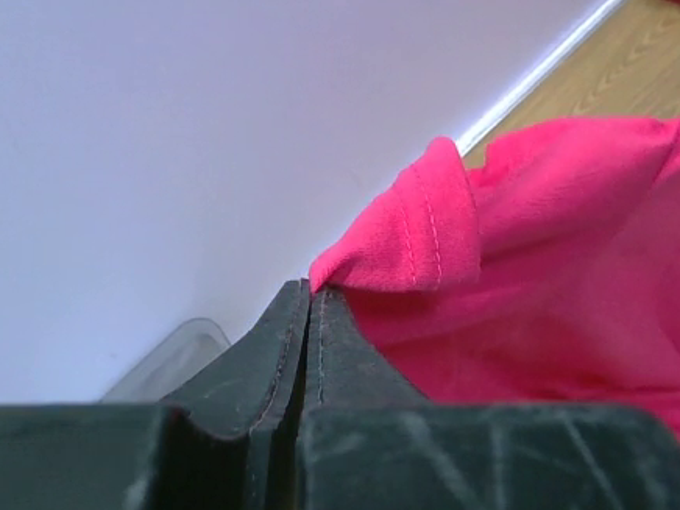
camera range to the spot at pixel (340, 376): 8.7 centimetres
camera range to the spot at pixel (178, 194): 51.7 centimetres
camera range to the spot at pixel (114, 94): 42.7 centimetres
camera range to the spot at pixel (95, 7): 38.2 centimetres
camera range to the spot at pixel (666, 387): 28.2 centimetres
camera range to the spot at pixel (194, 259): 57.6 centimetres
